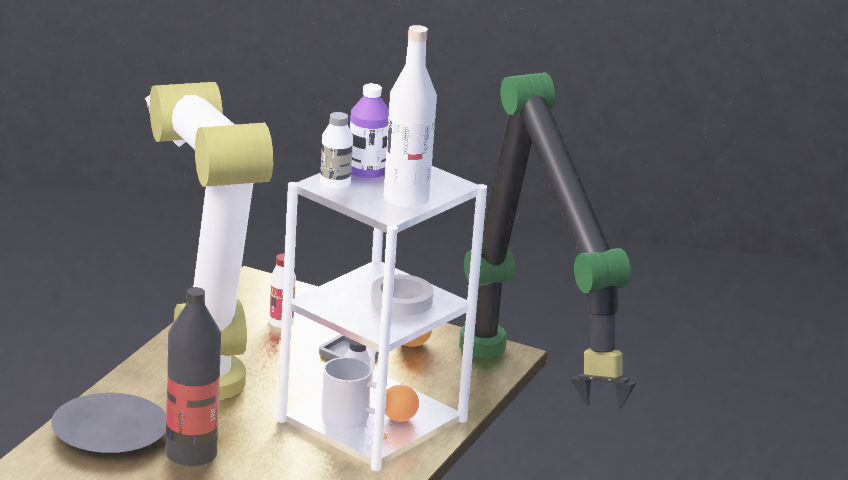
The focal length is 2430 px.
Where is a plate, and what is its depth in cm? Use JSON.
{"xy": [109, 422], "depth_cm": 421.3}
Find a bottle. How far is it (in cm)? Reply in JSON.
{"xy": [411, 128], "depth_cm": 395.0}
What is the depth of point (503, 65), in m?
6.91
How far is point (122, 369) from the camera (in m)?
4.39
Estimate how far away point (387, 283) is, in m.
3.98
